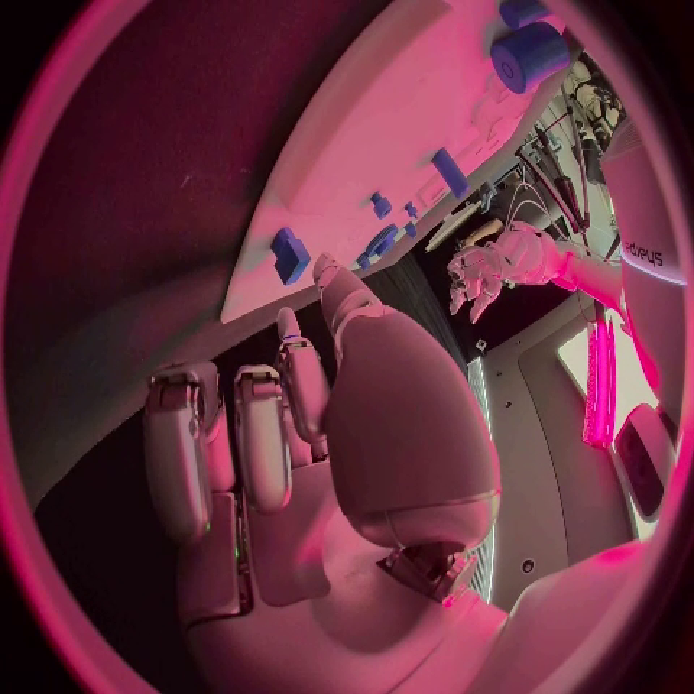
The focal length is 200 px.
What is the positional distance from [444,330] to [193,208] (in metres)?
2.65

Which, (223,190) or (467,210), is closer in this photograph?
(223,190)

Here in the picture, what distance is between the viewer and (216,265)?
10.8 cm

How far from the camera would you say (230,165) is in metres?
0.06

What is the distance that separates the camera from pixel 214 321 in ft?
0.53

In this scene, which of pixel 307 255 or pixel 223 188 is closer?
pixel 223 188

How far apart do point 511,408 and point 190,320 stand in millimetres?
2660

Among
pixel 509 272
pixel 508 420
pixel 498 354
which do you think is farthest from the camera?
pixel 498 354

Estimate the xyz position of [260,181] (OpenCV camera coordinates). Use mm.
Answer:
(-42, -70, 84)

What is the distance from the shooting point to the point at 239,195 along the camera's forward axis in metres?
0.08

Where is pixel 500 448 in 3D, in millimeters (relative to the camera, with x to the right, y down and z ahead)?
(1622, 826, 1486)

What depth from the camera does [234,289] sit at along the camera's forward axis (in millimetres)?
139

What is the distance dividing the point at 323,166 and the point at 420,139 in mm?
78

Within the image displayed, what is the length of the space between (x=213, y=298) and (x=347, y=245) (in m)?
0.16

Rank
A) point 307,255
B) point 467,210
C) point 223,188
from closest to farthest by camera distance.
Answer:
1. point 223,188
2. point 307,255
3. point 467,210

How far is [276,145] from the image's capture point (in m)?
0.07

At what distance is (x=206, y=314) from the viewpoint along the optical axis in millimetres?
140

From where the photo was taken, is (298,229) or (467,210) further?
(467,210)

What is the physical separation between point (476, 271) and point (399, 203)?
0.918ft

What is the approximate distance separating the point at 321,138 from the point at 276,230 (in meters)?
0.06

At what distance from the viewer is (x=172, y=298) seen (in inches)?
3.72

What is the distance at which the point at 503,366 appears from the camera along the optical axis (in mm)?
2190

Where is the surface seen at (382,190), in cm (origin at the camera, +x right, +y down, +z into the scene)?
(3.5, -10.8, 14.4)
